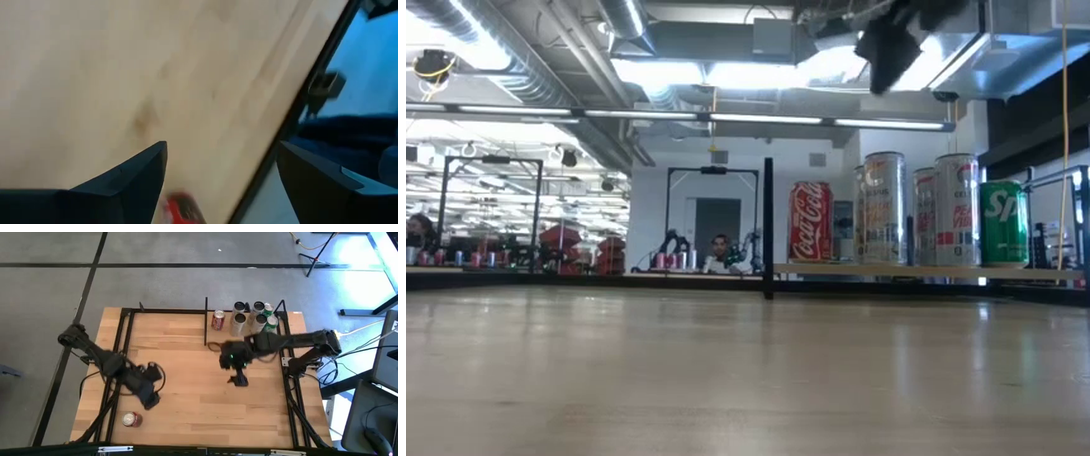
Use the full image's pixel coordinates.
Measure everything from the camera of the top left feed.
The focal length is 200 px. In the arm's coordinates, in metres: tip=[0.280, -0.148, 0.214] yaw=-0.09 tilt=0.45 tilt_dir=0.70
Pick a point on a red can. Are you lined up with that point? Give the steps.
Red can: at (181, 210)
Going straight down, the gripper lands at: (162, 122)
Gap right in the image ≈ 0.017 m
Gap up in the image ≈ -0.119 m
Image right, in the arm's axes = (cos(yaw), sin(yaw)) = (cos(-0.09), sin(-0.09)) = (0.996, -0.090)
Image up, in the arm's axes = (-sin(yaw), cos(yaw)) = (0.090, 0.996)
Move = gap right * image right + gap up * image up = 0.017 * (0.996, -0.090) + (-0.119) * (0.090, 0.996) = (0.006, -0.120) m
Target = tip + move = (0.280, -0.148) + (0.006, -0.120) = (0.286, -0.268) m
Length of the move = sqrt(0.006^2 + (-0.120)^2) = 0.120 m
Lined up (within 0.02 m)? 0.120 >= 0.02, so no
